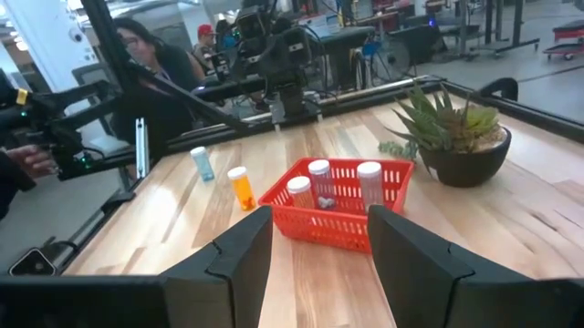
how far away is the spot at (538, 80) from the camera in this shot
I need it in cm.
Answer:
265 centimetres
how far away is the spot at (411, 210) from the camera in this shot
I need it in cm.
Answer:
35 centimetres
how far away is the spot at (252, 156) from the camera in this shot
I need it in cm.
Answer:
62 centimetres
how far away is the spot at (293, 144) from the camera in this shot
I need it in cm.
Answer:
63 centimetres
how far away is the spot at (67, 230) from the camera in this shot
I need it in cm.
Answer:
230 centimetres
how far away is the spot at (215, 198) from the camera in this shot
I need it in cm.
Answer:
49 centimetres
